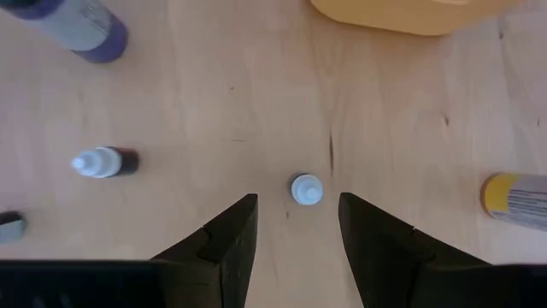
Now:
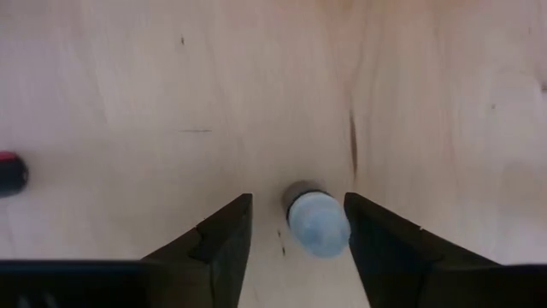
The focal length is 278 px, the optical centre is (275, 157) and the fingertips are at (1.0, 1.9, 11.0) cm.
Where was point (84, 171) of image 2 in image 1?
[172, 161]
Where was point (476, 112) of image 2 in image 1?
[406, 135]
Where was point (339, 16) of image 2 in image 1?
[325, 77]
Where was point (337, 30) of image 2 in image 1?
[323, 85]
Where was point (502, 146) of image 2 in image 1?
[423, 156]
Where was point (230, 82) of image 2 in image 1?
[258, 112]
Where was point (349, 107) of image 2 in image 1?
[329, 129]
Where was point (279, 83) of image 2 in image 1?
[287, 114]
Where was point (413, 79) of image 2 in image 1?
[368, 114]
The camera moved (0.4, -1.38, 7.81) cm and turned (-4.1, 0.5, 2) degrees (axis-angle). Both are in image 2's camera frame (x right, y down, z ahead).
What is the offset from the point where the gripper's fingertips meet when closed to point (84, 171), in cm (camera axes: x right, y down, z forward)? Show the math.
Match in image 1: (172, 161)
Lens distortion: small
Corrected for the turn = (172, 161) rotated by (4.1, -0.5, -2) degrees = (169, 145)
Parallax in x = 169 - 84 = 85 px
Pixels from centre = 169 - 275 = -106 px
Depth = (focal length * move right - pixels from centre * move ahead) / parallax = (278 * 0.4 - (-106) * 7.81) / 85 = (111.2 - (-827.86)) / 85 = 939.06 / 85 = 11.0 cm
Right of the camera = (x - centre x) * depth / focal length = (84 - 275) * 11.0 / 278 = -7.6 cm
Down from the camera = (y - centre y) * depth / focal length = (171 - 157) * 11.0 / 278 = 0.6 cm
From the fingertips = (right, down, depth) - fingertips = (-7.6, 0.6, 11.0) - (1.0, 1.9, 11.0) = (-8.6, -1.3, 0.0) cm
Would the fingertips close on that exact spot? no
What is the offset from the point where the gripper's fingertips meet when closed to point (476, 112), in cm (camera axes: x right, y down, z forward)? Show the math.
Match in image 1: (406, 135)
Lens distortion: small
Corrected for the turn = (406, 135) rotated by (4.1, -0.5, -2) degrees = (403, 110)
Parallax in x = 403 - 476 = -73 px
Pixels from centre = 403 - 275 = 128 px
Depth = (focal length * move right - pixels from centre * move ahead) / parallax = (278 * 0.4 - 128 * 7.81) / (-73) = (111.2 - 999.68) / (-73) = -888.48 / (-73) = 12.2 cm
Right of the camera = (x - centre x) * depth / focal length = (476 - 275) * 12.2 / 278 = 8.8 cm
Down from the camera = (y - centre y) * depth / focal length = (112 - 157) * 12.2 / 278 = -2.0 cm
From the fingertips = (right, down, depth) - fingertips = (8.8, -2.0, 12.2) - (1.0, 1.9, 11.0) = (7.8, -3.9, 1.2) cm
Would the fingertips close on that exact spot? no
